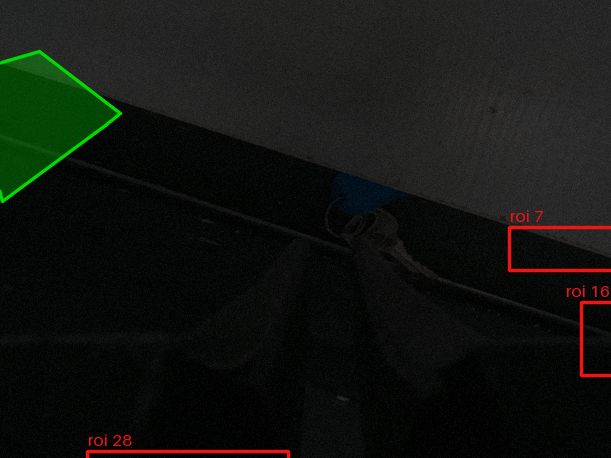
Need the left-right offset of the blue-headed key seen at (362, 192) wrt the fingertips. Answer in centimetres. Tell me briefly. 1.3 cm right, more or less.
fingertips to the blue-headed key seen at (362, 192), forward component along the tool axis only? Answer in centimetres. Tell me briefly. 4.9 cm ahead.
